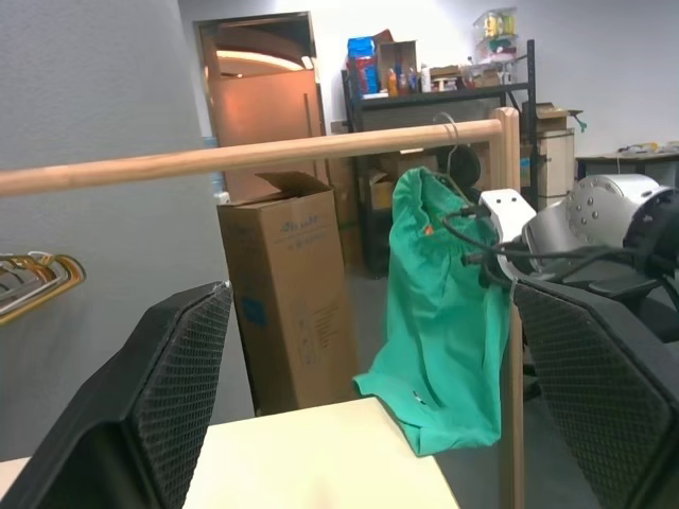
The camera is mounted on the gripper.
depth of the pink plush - Not visible
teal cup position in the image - Teal cup not visible
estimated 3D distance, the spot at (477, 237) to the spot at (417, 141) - 12.8 centimeters
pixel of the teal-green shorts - (446, 339)
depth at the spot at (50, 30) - 62.1 centimeters
